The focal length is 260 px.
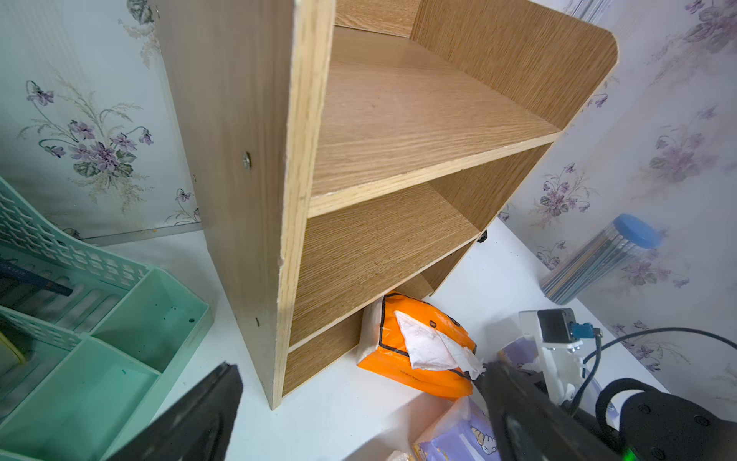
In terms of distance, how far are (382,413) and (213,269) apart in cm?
33.0

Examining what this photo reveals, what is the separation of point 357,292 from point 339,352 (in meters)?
0.158

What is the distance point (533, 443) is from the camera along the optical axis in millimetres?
72

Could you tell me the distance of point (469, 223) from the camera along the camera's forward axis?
389mm

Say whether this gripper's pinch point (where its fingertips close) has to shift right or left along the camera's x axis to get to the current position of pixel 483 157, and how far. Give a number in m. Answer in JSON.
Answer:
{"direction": "right", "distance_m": 0.088}

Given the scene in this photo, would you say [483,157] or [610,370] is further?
[610,370]

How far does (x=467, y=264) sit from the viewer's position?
58.8 cm

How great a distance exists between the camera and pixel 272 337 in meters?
0.190

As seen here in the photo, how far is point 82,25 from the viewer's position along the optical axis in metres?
0.278

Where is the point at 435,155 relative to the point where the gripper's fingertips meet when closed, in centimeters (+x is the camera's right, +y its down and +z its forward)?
(4.5, -9.3, 6.7)

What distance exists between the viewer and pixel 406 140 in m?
0.165

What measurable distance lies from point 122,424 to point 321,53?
1.268 feet

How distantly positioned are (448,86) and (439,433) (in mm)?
387

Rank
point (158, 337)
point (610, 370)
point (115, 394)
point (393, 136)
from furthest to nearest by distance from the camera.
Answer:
point (610, 370) → point (158, 337) → point (115, 394) → point (393, 136)

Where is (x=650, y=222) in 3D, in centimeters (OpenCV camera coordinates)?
(61.2, -1.0, 54.9)

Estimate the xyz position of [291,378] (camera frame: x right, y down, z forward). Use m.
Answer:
(-0.094, 0.184, 0.337)

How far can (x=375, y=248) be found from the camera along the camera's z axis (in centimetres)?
31.1

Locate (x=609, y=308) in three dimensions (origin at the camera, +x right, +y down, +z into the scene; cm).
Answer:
(59.9, 18.6, 62.9)

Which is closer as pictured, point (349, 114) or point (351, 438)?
point (349, 114)

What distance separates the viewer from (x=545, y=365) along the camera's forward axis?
0.287m

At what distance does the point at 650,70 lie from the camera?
0.515m

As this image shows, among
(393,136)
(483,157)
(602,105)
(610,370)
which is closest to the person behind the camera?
(393,136)

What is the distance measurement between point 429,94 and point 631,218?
1.655 ft

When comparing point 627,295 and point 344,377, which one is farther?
point 627,295

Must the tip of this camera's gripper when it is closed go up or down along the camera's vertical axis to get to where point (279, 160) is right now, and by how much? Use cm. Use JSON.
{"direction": "up", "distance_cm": 7.3}

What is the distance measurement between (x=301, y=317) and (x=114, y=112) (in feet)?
1.189

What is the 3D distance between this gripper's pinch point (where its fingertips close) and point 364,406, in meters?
0.312
